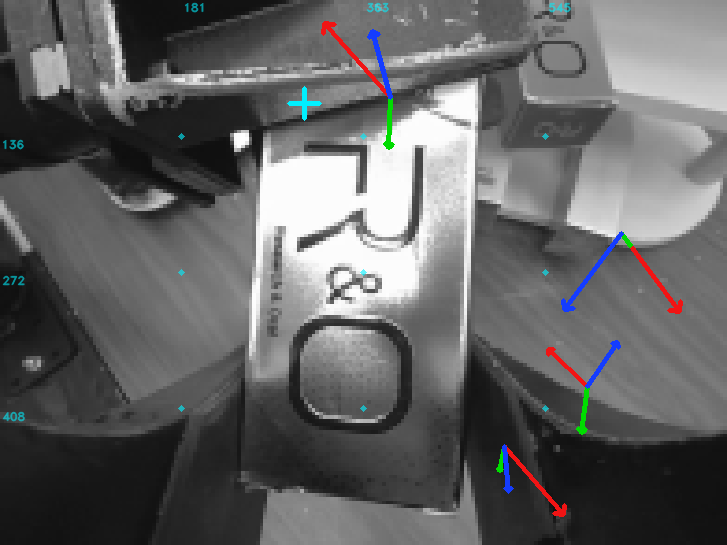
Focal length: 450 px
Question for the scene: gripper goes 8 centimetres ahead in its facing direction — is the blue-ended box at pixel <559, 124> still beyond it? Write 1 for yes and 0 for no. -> 1
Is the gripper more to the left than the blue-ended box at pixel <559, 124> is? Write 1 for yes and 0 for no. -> 1
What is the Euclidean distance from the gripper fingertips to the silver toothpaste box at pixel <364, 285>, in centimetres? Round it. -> 6
